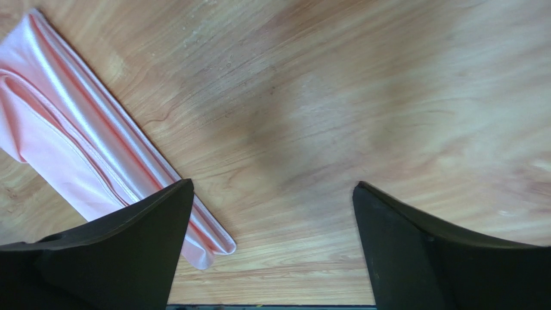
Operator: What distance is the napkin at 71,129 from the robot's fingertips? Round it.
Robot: 21 cm
